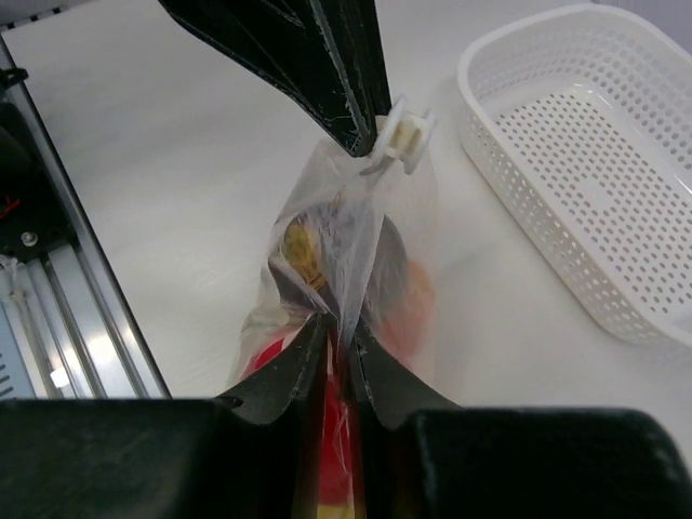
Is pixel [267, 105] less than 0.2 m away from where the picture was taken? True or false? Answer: False.
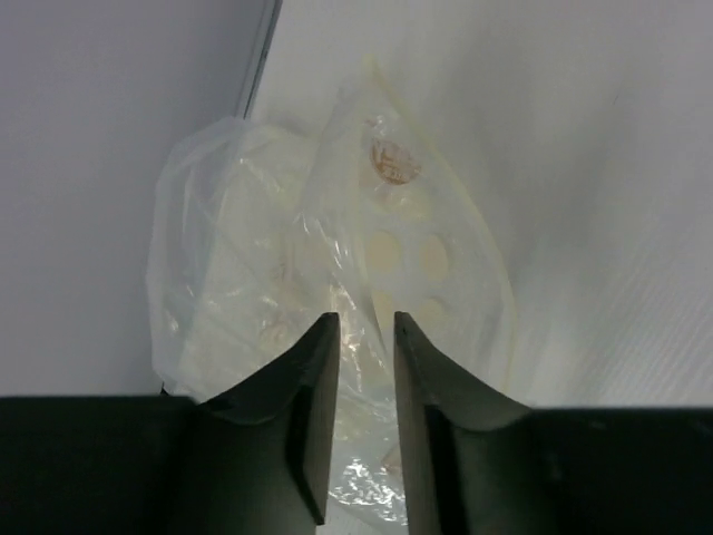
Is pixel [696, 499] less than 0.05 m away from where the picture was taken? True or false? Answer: True.
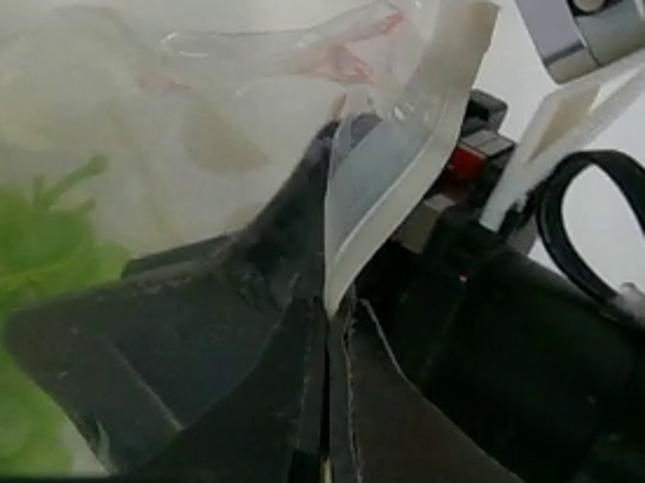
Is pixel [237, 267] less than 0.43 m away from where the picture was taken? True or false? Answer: True.
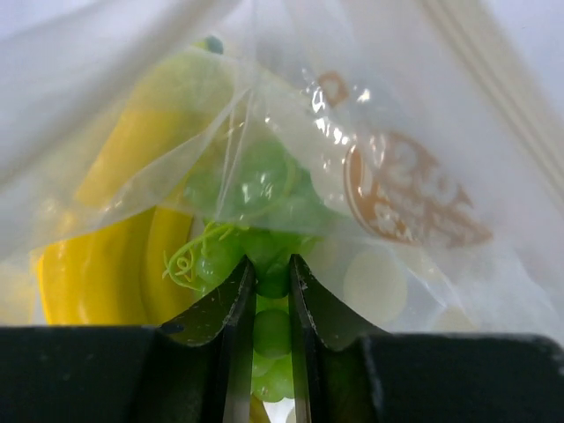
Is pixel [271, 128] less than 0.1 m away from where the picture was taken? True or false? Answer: False.
